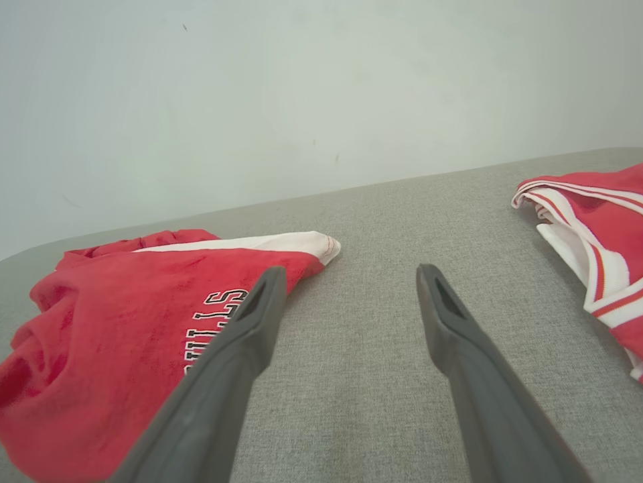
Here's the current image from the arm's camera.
Question: Depth reading at the spot at 324,301 (centimetres)? Digits only.
Answer: 23.8

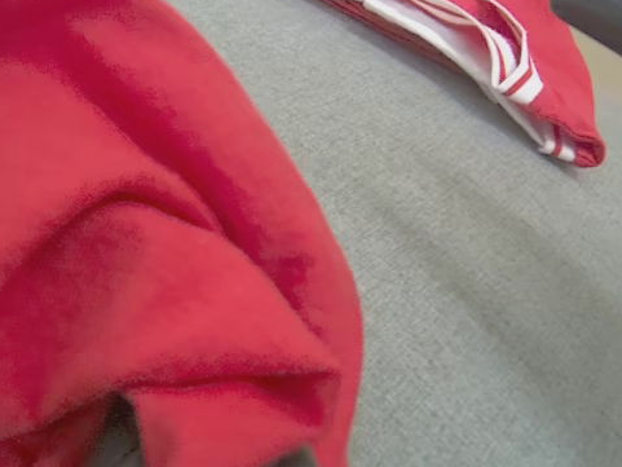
Question: Depth reading at the spot at 485,386 (centimetres)? Digits only.
Answer: 18.0

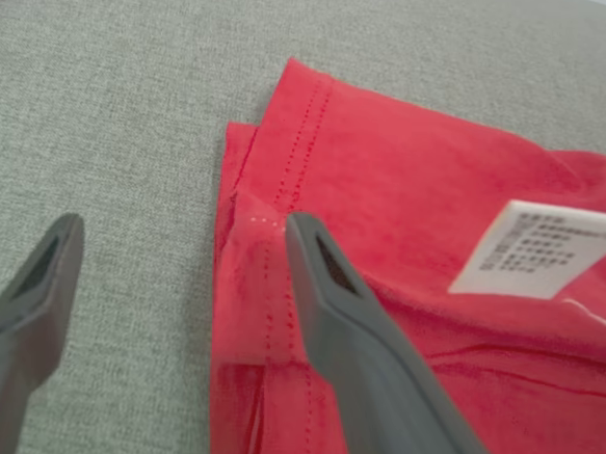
Question: Depth reading at the spot at 443,210 (centimetres)? Digits only.
Answer: 17.0

